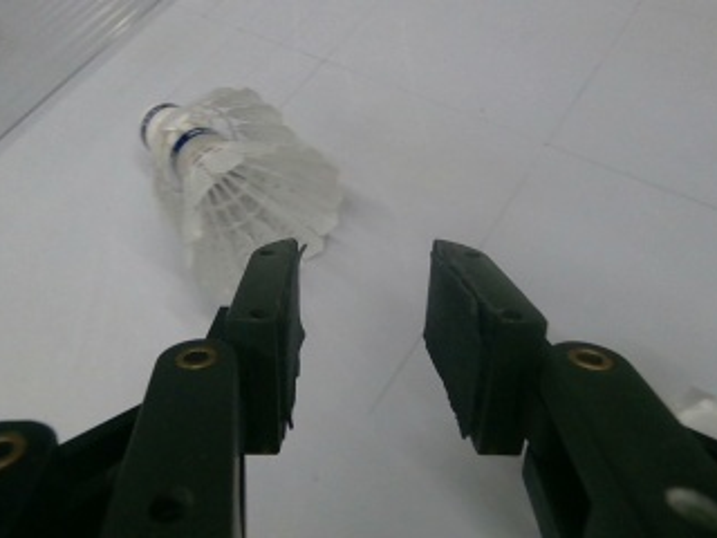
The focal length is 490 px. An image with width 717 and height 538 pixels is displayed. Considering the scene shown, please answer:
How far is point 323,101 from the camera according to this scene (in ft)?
0.789

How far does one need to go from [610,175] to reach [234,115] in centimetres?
15.4

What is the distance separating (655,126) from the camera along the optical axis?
8.45 inches

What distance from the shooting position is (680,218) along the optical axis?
193 millimetres

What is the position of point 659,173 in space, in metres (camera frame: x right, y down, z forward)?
(0.121, -0.038, 0.203)

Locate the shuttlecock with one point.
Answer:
(238, 178)

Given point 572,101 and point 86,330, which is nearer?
point 86,330

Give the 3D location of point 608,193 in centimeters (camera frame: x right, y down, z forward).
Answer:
(10.0, -3.0, 20.1)

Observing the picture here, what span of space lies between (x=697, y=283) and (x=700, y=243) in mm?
17

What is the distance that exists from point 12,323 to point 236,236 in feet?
0.342

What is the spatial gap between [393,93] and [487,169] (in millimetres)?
63

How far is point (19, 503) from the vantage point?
0.158 ft

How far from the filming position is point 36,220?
22.5 centimetres

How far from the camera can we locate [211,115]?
0.618ft

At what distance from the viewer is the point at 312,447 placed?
165 millimetres

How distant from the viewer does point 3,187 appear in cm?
23.7

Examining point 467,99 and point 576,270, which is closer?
point 576,270

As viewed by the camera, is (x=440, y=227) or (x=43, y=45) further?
(x=43, y=45)
